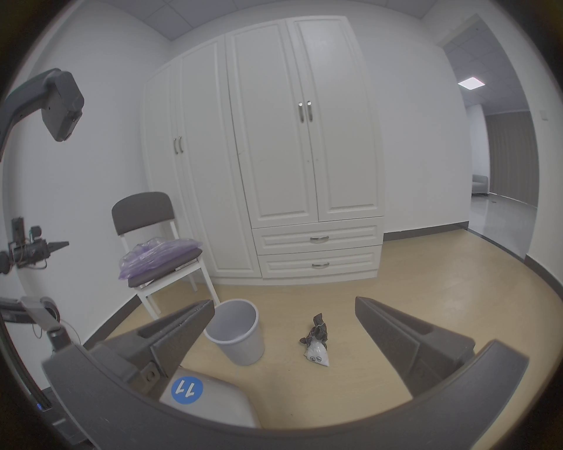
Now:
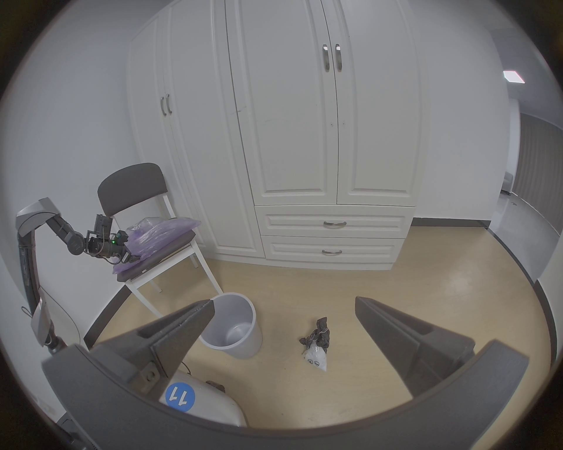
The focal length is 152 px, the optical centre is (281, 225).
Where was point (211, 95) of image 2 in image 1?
[217, 140]
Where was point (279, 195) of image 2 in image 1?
[271, 219]
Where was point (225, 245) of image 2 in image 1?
[225, 267]
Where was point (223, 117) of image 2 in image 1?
[227, 157]
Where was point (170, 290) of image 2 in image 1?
[170, 312]
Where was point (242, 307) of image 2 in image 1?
[245, 311]
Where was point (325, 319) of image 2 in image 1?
[320, 315]
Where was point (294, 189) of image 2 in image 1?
[283, 213]
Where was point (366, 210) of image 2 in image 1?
[343, 224]
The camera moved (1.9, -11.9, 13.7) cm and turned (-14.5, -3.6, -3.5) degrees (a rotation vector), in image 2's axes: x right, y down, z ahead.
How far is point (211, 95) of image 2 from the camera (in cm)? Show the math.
In image 1: (217, 140)
Lens distortion: too large to triangulate
Depth ≈ 49.9 cm
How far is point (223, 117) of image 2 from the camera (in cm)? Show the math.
In image 1: (227, 157)
Lens distortion: too large to triangulate
Depth ≈ 54.9 cm
